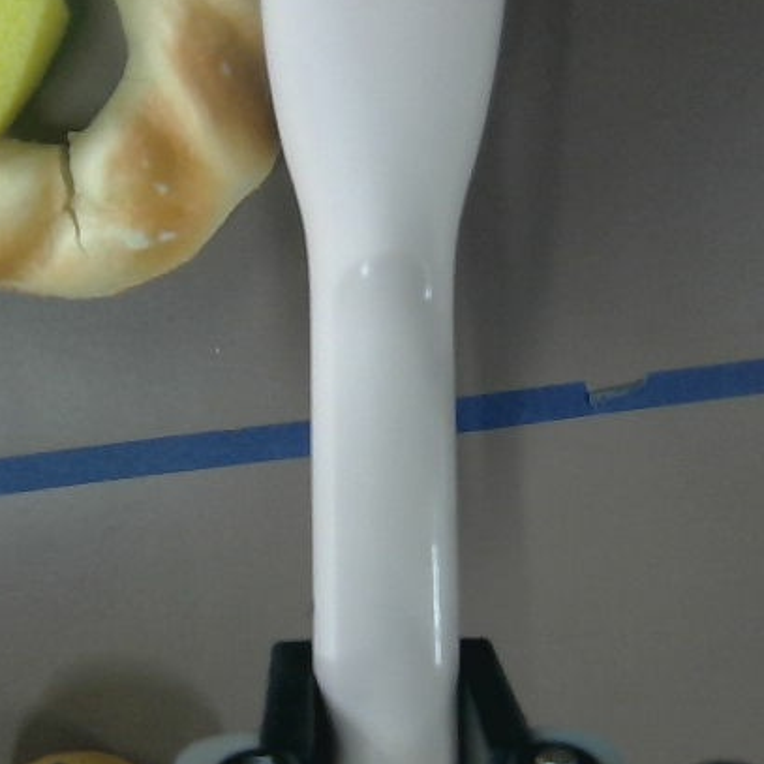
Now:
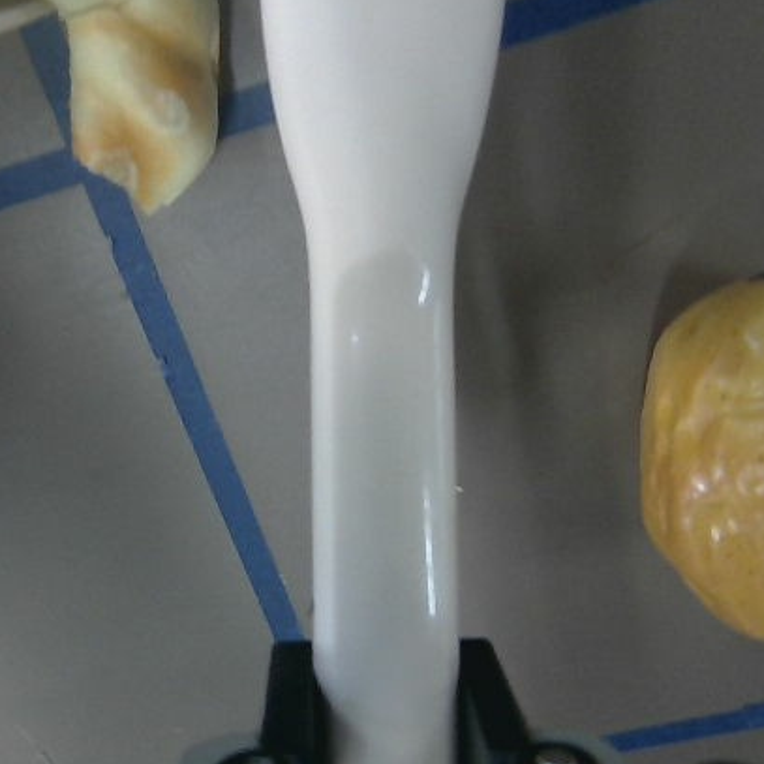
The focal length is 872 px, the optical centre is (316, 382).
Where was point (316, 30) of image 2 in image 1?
moved
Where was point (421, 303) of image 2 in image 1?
moved
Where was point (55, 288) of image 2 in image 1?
out of view
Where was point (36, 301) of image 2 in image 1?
out of view
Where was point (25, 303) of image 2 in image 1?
out of view
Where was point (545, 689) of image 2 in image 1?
out of view
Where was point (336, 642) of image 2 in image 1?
moved
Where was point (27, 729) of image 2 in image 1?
out of view
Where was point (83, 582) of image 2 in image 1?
out of view
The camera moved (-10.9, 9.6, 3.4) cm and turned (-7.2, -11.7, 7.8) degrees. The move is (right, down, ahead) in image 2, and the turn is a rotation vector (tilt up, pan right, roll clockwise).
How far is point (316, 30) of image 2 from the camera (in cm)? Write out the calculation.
In image 1: it moved, so can't triangulate
Depth ≈ 11.5 cm
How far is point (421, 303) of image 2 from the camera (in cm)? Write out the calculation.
In image 1: it moved, so can't triangulate
Depth ≈ 12.0 cm
